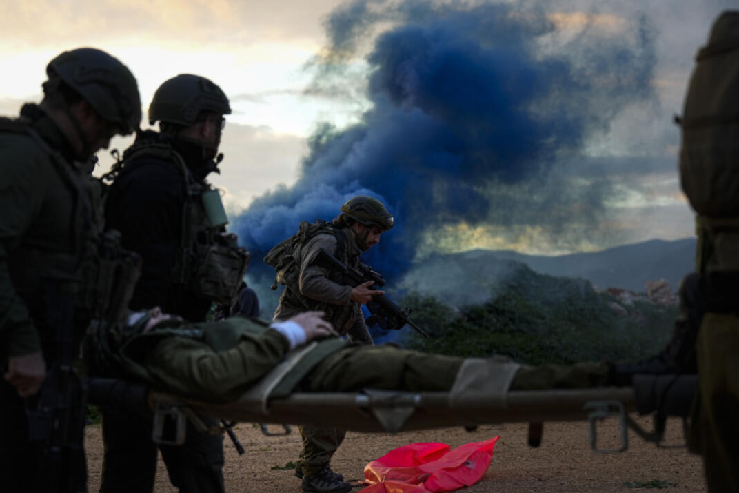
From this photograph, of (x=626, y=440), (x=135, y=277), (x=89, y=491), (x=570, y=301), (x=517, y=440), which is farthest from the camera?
(x=570, y=301)

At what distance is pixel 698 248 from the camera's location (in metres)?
3.44

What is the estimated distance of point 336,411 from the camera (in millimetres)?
3904

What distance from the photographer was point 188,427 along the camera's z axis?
15.6ft

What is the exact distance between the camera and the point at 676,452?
9334 millimetres

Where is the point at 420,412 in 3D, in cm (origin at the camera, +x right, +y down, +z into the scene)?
(22, 73, 382)

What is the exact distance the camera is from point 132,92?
4209 mm

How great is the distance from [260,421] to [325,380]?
1.27 feet

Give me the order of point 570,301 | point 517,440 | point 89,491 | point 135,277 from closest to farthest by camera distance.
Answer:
point 135,277 < point 89,491 < point 517,440 < point 570,301

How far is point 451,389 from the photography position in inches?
147

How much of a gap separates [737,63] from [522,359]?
13993mm

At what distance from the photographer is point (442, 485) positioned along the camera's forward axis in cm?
751

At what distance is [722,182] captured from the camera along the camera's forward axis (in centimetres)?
296

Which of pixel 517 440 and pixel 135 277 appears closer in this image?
pixel 135 277

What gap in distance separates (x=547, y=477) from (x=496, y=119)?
11772 millimetres

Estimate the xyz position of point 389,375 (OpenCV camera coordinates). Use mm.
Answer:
(92, 583, 3902)

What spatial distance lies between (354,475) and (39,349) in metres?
5.59

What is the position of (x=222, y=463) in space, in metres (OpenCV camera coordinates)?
(-0.79, 1.17, 4.68)

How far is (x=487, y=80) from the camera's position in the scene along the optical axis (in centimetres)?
1873

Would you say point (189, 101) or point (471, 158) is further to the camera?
point (471, 158)

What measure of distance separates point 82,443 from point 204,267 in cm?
116

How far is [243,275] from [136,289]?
2.26 ft

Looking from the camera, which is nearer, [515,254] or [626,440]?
[626,440]
